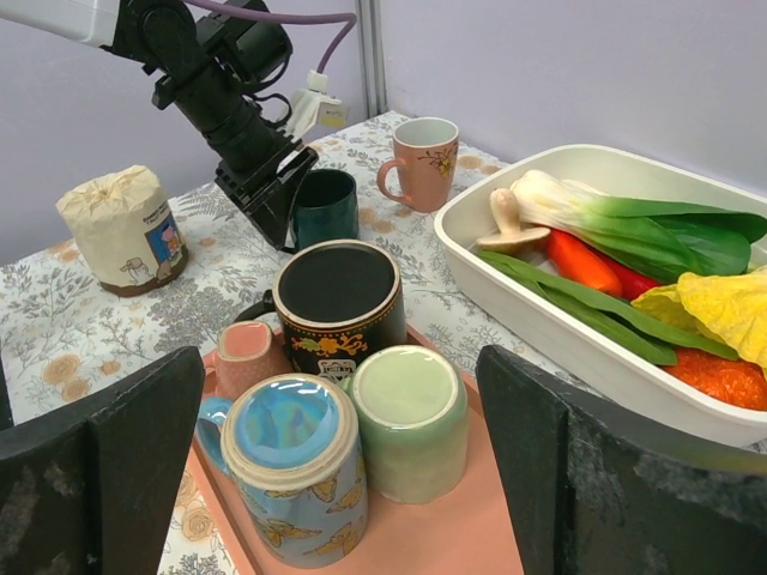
Prompt: Sweeping left in the camera image, does the gripper travel away from or toward the green mug at (405, 388)?
Response: away from

Prompt: If you cropped rows off the top of the photo one at a time, which of the green mug at (405, 388) or the black patterned mug at (334, 298) would disappear first?
Response: the black patterned mug

Prompt: Zoomed in at the top of this image and scrolling down, which of the green mug at (405, 388) or the black patterned mug at (334, 298) comes into view first?
Response: the black patterned mug

